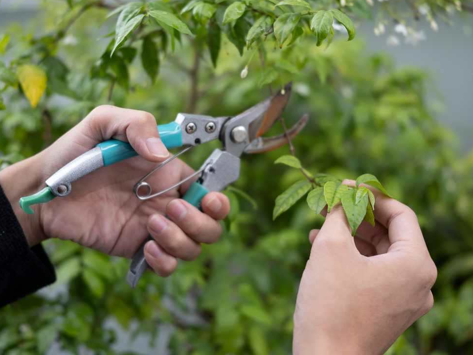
Planning a pinch grasp: is the pruning shears narrower than the 3.9 inches finger gap? Answer yes or no. Answer: Yes.
Is it the pruning shears or the green hook latch that's larger? Answer: pruning shears
how big is the pruner handle grip located at (95, 163) lengthwise
I need it in inches. Answer: 4.4
